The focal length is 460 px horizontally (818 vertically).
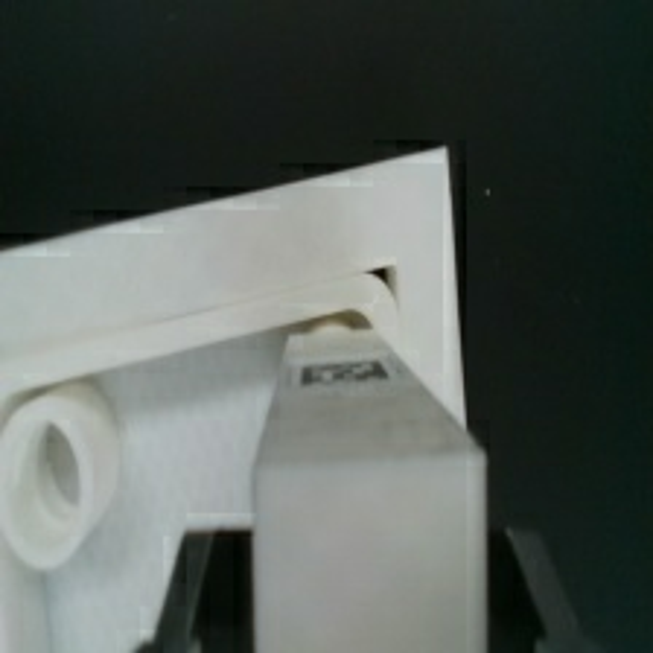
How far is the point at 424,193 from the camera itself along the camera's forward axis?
160 millimetres

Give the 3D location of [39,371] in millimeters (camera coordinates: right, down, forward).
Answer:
(-102, 10, 161)

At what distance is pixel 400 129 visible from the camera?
0.186m

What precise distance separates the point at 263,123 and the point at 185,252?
47 millimetres

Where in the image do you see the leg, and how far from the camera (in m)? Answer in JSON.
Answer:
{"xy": [365, 482], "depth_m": 0.064}

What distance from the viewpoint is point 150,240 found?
158 mm

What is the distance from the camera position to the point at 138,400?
186mm

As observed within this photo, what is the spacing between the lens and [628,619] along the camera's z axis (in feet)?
0.654

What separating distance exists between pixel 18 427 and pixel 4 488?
13mm

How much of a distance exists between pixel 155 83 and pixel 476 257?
13.5 centimetres

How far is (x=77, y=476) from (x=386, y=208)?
0.136 metres

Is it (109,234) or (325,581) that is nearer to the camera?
(325,581)

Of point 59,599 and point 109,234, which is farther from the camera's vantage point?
point 59,599

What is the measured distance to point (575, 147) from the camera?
18.9 centimetres

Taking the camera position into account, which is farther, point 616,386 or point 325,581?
point 616,386

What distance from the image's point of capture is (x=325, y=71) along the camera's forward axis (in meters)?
0.184

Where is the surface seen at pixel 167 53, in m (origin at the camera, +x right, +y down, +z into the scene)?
(-0.064, -0.059, 0.182)

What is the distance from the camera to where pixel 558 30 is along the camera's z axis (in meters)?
0.186

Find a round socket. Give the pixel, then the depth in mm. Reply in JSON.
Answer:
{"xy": [53, 482], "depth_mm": 183}
